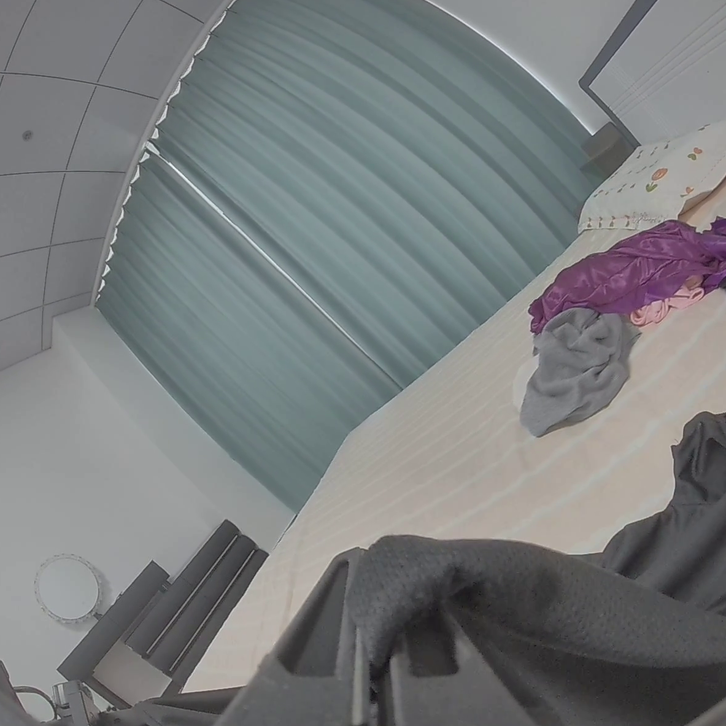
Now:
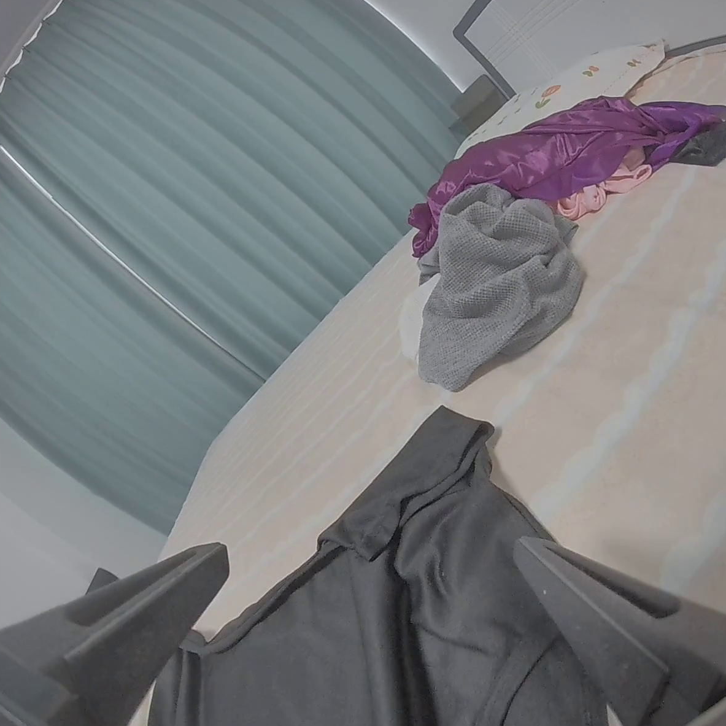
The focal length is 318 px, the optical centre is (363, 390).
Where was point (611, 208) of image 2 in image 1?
[666, 323]
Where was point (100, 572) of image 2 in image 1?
[226, 525]
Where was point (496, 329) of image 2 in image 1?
[562, 408]
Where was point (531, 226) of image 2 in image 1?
[592, 349]
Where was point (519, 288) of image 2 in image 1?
[575, 389]
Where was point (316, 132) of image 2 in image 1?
[458, 174]
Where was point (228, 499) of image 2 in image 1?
[372, 480]
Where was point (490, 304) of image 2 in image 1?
[561, 393]
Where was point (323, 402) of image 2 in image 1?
[454, 423]
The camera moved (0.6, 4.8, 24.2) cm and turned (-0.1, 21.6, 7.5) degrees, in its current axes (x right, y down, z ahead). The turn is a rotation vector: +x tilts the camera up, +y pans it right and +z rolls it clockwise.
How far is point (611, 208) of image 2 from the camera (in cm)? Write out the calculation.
In image 1: (666, 323)
Lens distortion: too large to triangulate
Estimated depth ≈ 26.3 cm
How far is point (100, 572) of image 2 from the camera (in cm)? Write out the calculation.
In image 1: (226, 525)
Lens distortion: too large to triangulate
Estimated depth ≈ 152.8 cm
